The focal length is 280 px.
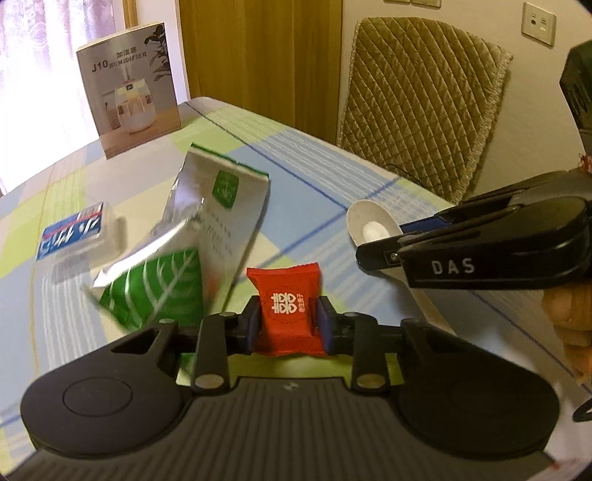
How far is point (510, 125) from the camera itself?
459 mm

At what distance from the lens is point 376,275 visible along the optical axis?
0.189 m

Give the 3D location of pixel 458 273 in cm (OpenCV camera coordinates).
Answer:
(6.2, 1.4, 8.7)

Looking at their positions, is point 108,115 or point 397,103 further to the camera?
point 397,103

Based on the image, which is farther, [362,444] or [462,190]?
[462,190]

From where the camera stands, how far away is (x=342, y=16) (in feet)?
2.060

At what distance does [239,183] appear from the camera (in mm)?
220

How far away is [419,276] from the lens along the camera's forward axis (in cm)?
10.5

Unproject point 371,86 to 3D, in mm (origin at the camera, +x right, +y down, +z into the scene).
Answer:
(216, -399, 640)

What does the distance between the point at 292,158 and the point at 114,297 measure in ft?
0.795

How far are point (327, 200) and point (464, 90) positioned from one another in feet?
1.646

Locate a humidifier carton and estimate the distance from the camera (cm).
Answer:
[129,88], 30.1 cm

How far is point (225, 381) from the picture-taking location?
61 millimetres

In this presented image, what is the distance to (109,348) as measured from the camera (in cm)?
6.6

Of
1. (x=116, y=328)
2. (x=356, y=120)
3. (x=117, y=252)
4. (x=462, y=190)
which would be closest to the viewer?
(x=116, y=328)

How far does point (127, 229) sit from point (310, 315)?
19.5 centimetres

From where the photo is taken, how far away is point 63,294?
17.2 cm

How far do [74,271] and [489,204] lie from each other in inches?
12.68
